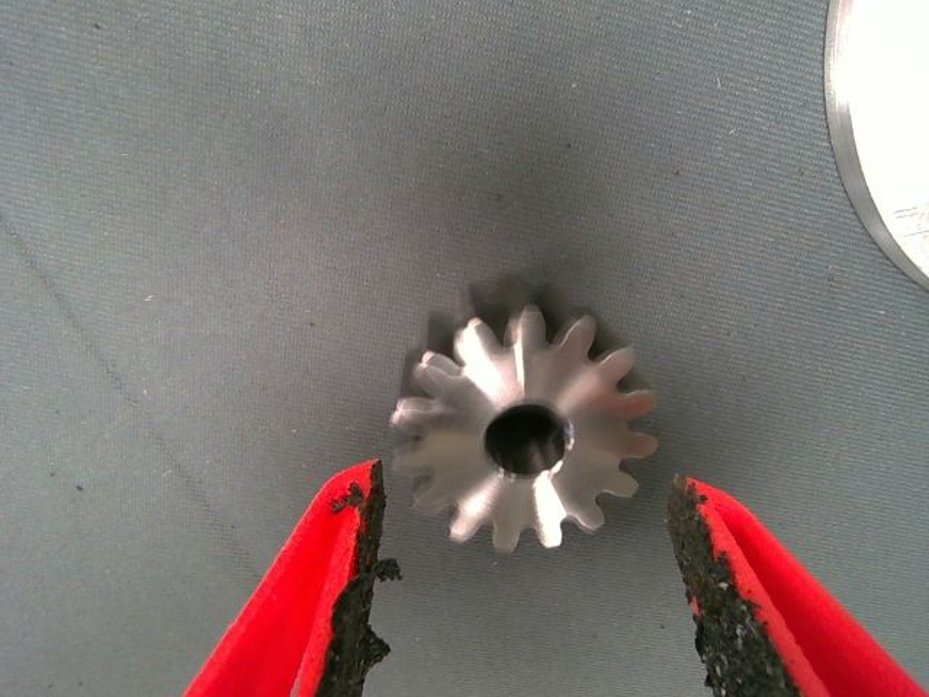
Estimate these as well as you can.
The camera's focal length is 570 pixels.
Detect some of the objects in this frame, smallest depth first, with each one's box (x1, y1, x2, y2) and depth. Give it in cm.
1. white round plate: [826, 0, 929, 289], 11.5 cm
2. silver metal gear: [392, 306, 656, 552], 13.0 cm

